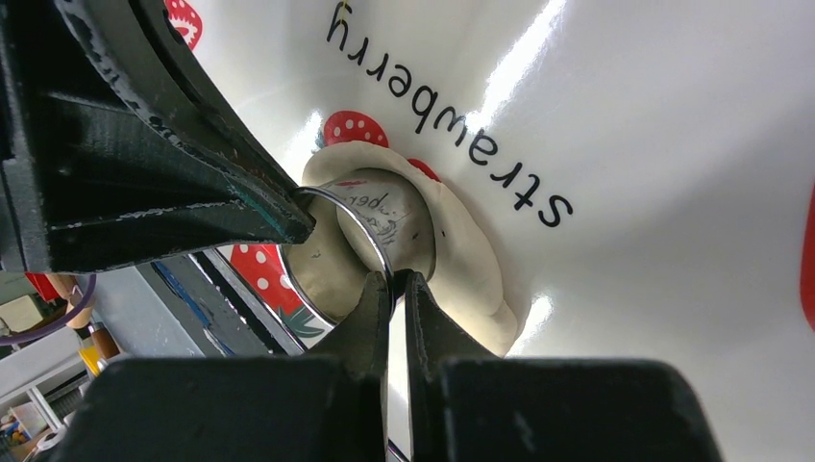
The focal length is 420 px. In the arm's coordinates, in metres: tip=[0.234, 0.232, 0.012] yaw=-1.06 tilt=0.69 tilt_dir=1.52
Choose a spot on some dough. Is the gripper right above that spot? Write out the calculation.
Dough: at (465, 284)
Going straight down, the gripper lands at: (432, 253)
Offset right in the image: about 0.021 m
Offset up in the image: about 0.001 m
Image right, in the arm's axes = (cos(yaw), sin(yaw)) = (cos(-1.06), sin(-1.06)) = (0.489, -0.872)
Image up, in the arm's axes = (-sin(yaw), cos(yaw)) = (0.872, 0.489)
Move = offset right * image right + offset up * image up = 0.021 * (0.489, -0.872) + 0.001 * (0.872, 0.489) = (0.011, -0.018) m
Goal = tip + move = (0.234, 0.232) + (0.011, -0.018) = (0.245, 0.214) m
Length of the move = sqrt(0.011^2 + (-0.018)^2) = 0.021 m
Lined up (within 0.02 m)? 0.021 >= 0.02, so no
